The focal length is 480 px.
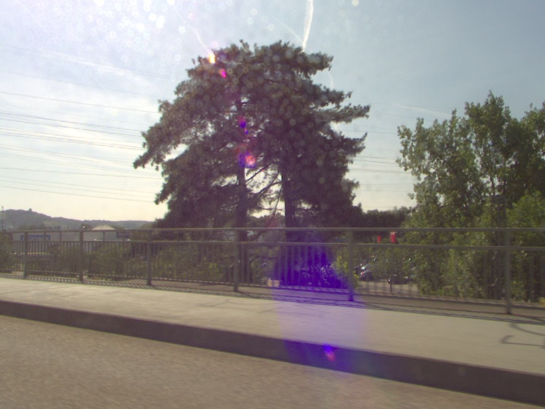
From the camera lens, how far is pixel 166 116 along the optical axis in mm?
16181

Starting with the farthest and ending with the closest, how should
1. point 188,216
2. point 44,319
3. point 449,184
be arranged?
point 449,184 > point 188,216 > point 44,319

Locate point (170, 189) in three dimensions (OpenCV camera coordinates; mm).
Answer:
(-2895, -398, 13766)

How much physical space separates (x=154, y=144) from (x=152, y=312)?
983 cm

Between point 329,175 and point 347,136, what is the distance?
2511 millimetres

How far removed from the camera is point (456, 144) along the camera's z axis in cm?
4052

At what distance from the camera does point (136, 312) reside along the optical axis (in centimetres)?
709

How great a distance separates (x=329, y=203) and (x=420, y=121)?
27.9 m

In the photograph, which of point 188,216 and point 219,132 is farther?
point 219,132

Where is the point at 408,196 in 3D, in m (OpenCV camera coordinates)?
(11.17, -0.65, 39.37)

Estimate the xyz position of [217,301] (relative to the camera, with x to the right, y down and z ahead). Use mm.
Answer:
(-938, 1590, 8182)

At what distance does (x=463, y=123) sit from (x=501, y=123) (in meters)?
5.77

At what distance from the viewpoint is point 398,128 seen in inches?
1708

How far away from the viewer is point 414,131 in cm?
4224

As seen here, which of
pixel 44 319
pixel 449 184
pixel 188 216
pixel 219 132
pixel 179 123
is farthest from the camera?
pixel 449 184

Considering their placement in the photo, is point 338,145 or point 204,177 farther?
point 338,145

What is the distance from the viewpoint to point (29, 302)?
8327 millimetres

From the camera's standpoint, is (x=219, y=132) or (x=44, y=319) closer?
(x=44, y=319)

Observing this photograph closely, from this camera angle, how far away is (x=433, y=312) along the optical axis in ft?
23.5

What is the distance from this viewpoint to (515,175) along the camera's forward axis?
3686 centimetres

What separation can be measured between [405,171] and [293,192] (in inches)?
1282

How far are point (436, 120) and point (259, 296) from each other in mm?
38528

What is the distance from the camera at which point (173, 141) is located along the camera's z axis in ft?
54.9
